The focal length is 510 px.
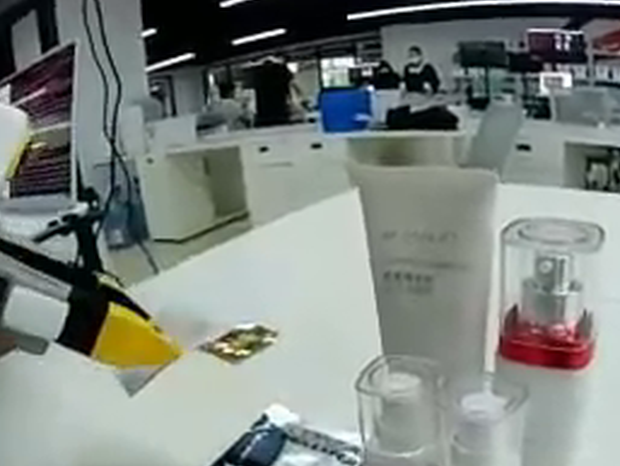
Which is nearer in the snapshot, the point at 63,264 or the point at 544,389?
the point at 544,389

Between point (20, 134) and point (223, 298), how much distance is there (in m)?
0.425

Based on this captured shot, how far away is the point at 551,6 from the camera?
5184 millimetres

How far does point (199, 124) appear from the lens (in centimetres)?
417.8

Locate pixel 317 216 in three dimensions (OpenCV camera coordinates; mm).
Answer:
(14, -33, 993)

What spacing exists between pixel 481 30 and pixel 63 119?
593.7cm

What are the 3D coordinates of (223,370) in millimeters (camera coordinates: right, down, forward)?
(-81, 123, 450)

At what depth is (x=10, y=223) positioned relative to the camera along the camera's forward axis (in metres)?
0.701

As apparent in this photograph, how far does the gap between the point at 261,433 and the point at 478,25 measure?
6236mm

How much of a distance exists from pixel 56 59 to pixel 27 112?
12.3cm

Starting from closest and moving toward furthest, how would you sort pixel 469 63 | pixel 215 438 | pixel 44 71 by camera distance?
pixel 215 438
pixel 44 71
pixel 469 63

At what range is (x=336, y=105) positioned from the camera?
9.816ft

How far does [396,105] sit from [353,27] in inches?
126.81

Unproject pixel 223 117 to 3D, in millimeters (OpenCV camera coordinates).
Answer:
(-754, -1021, 4332)

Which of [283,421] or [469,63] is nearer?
[283,421]

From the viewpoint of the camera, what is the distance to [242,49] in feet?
19.821

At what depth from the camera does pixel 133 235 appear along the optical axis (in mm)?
4042

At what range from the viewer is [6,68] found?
4498mm

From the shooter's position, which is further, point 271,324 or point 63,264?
point 271,324

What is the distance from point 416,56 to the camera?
5.855 meters

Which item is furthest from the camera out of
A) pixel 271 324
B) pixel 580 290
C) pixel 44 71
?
pixel 44 71

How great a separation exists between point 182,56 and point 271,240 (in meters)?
5.719

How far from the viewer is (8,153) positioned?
222 mm
